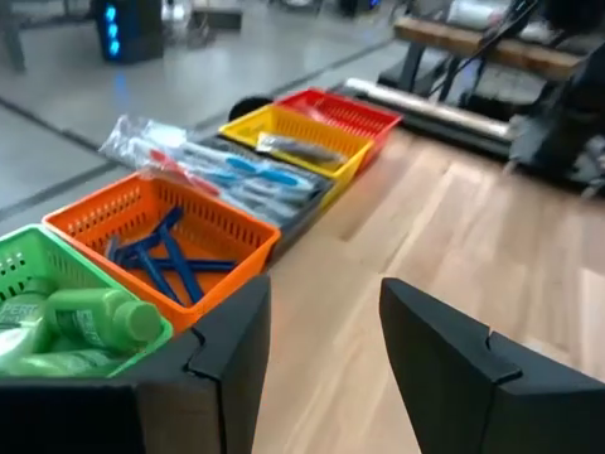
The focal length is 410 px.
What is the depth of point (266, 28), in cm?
479.7
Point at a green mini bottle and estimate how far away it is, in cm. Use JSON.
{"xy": [106, 320], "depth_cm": 23.4}
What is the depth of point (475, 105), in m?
1.90
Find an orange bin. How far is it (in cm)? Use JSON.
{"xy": [218, 233], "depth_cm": 36.9}
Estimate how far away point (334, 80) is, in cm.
357.3
